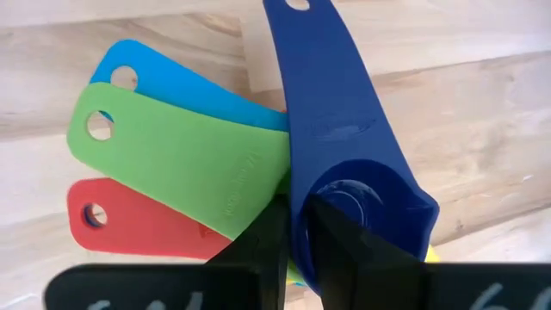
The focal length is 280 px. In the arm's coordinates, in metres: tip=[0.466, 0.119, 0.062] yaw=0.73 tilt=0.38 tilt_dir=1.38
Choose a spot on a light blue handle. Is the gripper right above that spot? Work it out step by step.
Light blue handle: pixel (170, 84)
Where the gripper would land: (256, 172)
Error right in the picture ≈ -0.046 m
Error up in the picture ≈ 0.045 m
Picture right, in the arm's axes = (cos(yaw), sin(yaw)) = (cos(0.73), sin(0.73)) = (0.745, 0.667)
Picture up, in the arm's axes = (-sin(yaw), cos(yaw)) = (-0.667, 0.745)
Move = error right · picture right + error up · picture up = -0.046 · (0.745, 0.667) + 0.045 · (-0.667, 0.745) = (-0.064, 0.003) m
New position = tip + move = (0.466, 0.119) + (-0.064, 0.003) = (0.402, 0.122) m
Distance to move = √((-0.064)² + 0.003²) = 0.064 m
Lined up (within 0.02 m)? 0.064 ≥ 0.02, so no
